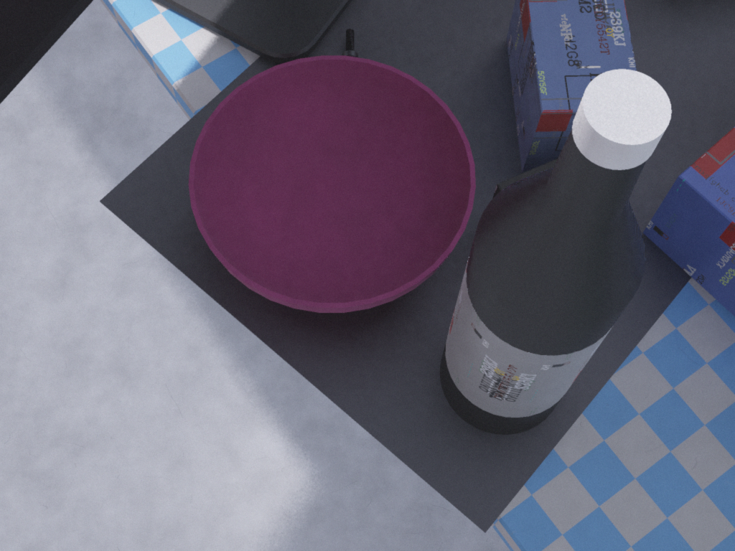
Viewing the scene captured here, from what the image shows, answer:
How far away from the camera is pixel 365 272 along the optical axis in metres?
0.63

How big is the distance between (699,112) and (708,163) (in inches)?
4.70

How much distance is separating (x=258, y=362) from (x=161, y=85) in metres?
0.48

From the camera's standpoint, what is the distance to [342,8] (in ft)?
2.33

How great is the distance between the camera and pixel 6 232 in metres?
1.42

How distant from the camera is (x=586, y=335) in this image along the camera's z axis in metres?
0.44

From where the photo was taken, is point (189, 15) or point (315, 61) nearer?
point (315, 61)

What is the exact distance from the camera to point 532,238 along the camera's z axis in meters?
0.40

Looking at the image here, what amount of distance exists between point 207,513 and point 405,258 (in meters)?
0.75

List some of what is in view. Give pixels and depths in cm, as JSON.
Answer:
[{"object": "bottle", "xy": [554, 263], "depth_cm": 40.3}, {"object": "bowl", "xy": [331, 183], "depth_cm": 65.8}]

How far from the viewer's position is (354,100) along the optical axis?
2.133 feet

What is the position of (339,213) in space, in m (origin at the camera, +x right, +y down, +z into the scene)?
(-0.018, -0.041, 0.649)

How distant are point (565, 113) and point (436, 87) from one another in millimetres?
122

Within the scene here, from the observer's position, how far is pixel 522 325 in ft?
1.43

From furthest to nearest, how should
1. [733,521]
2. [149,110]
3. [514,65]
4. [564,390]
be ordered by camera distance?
1. [149,110]
2. [514,65]
3. [733,521]
4. [564,390]

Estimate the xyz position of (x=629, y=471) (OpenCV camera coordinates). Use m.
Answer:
(0.156, 0.117, 0.591)

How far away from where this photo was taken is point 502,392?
522mm

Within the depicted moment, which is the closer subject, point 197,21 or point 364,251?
point 364,251
